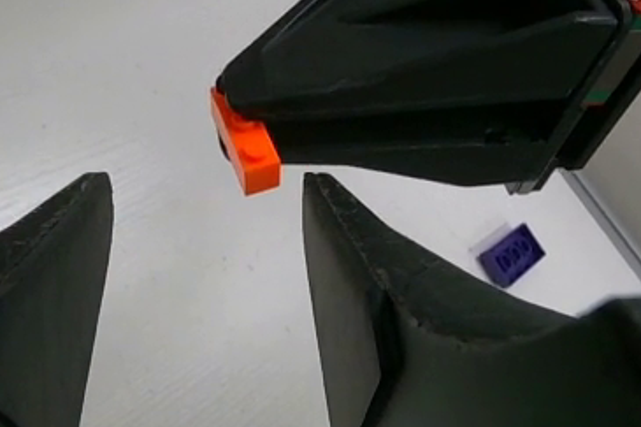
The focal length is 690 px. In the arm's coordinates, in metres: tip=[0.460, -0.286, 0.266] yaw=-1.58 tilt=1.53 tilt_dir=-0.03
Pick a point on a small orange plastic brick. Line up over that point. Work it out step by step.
Small orange plastic brick: pixel (250, 146)
Spot straight below the gripper: (202, 186)
Gap right in the picture: about 0.004 m
Gap up in the picture: about 0.003 m
Picture right, in the arm's axes = (cos(yaw), sin(yaw)) = (cos(-1.58), sin(-1.58)) = (-0.009, -1.000)
Picture up, in the arm's axes = (-sin(yaw), cos(yaw)) = (1.000, -0.009)
Move = gap right * picture right + gap up * picture up = 0.004 * (-0.009, -1.000) + 0.003 * (1.000, -0.009) = (0.003, -0.004) m
Target = tip + move = (0.460, -0.286) + (0.003, -0.004) = (0.463, -0.290) m
Distance to move = sqrt(0.003^2 + (-0.004)^2) = 0.005 m
Lined up before moving (within 0.02 m)? 0.005 < 0.02, so yes
